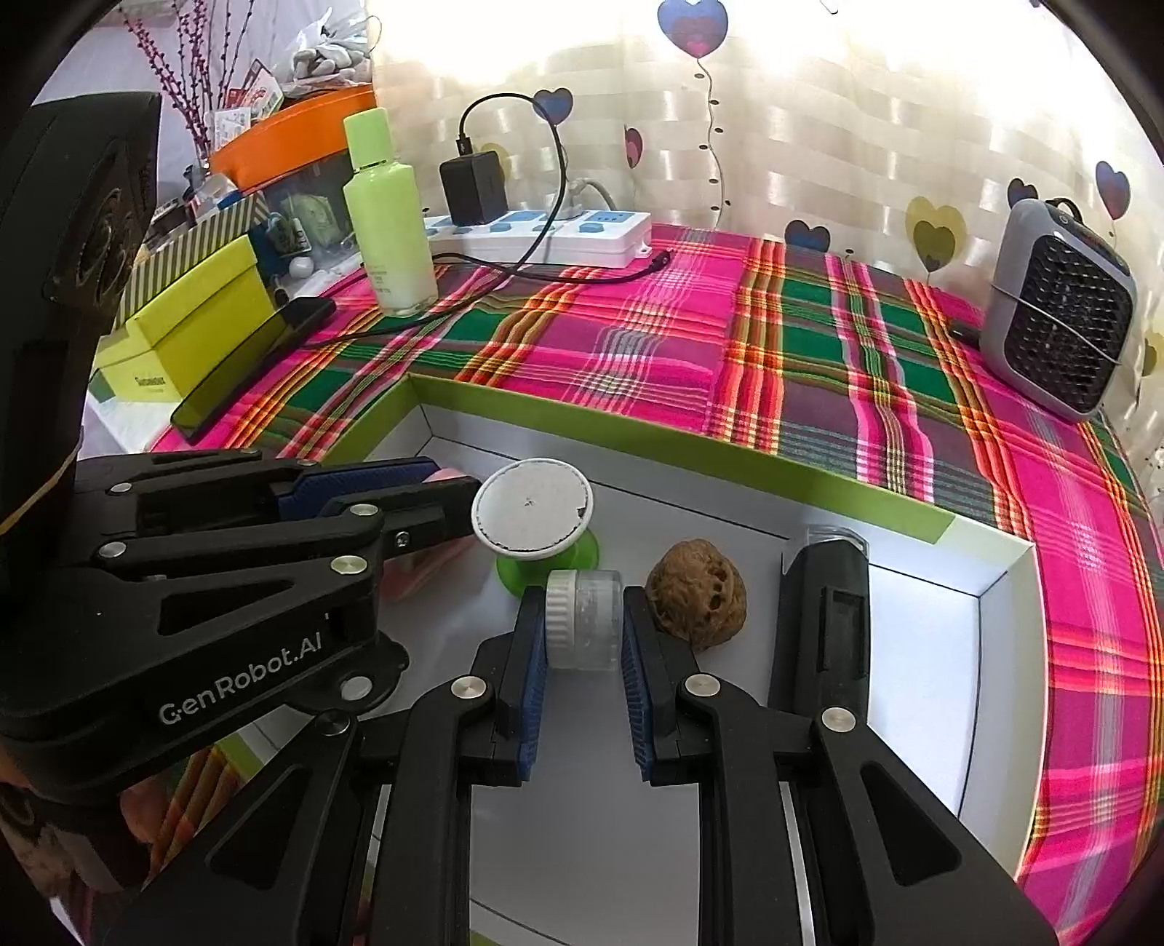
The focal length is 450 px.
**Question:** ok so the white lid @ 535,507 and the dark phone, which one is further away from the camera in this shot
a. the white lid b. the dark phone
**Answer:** b

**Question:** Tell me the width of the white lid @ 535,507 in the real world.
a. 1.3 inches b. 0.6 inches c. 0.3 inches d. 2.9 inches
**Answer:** a

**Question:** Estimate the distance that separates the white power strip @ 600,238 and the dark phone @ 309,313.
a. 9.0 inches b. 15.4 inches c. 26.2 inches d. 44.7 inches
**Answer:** a

